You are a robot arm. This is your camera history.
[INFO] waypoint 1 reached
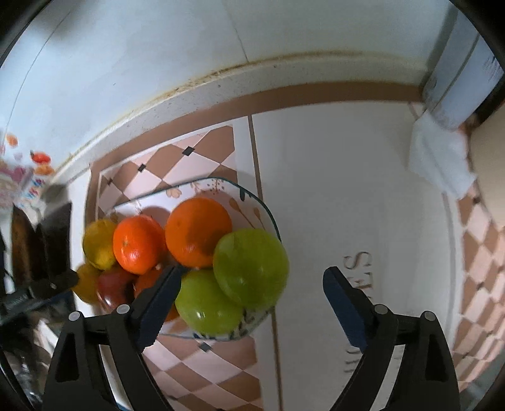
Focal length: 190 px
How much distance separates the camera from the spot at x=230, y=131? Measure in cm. 20.7 cm
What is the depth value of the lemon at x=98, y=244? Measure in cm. 16.4 cm
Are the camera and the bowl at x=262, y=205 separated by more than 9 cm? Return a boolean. true
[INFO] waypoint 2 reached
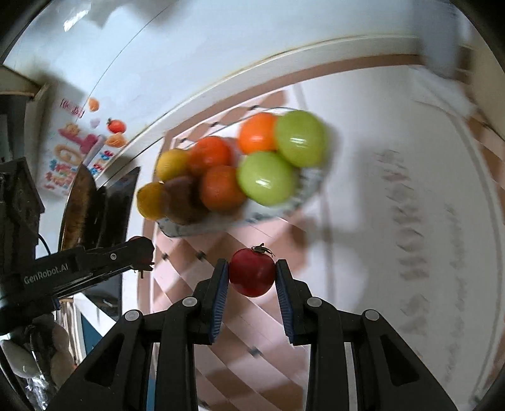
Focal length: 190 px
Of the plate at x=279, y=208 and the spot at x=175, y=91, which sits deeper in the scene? the spot at x=175, y=91
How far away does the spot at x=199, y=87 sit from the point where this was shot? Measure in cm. 31.6 cm
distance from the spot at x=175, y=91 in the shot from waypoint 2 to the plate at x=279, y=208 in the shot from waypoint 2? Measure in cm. 32.8 cm
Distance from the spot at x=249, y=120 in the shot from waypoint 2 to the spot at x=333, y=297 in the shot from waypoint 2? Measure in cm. 21.0 cm
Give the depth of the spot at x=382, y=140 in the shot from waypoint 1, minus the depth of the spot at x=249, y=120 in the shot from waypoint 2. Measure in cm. -4.5 cm
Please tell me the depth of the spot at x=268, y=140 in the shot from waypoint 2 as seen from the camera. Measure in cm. 19.7 cm
